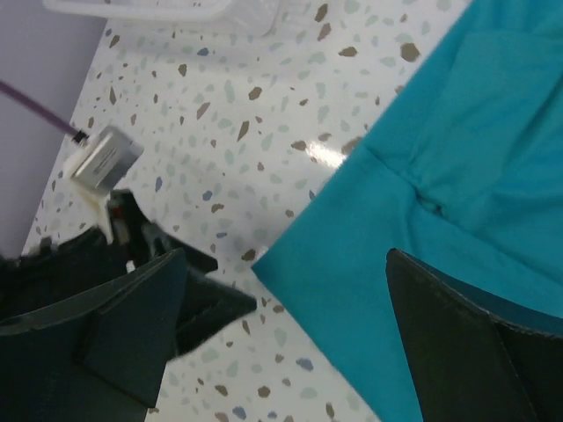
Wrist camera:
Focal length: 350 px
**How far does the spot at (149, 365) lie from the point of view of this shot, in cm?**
11.0 cm.

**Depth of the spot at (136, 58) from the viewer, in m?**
0.512 m.

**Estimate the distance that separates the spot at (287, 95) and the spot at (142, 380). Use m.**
0.337 m.

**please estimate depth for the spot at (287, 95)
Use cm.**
38.3 cm.

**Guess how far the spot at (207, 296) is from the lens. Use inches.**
10.2 in.

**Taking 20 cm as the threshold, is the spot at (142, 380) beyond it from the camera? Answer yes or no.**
No.

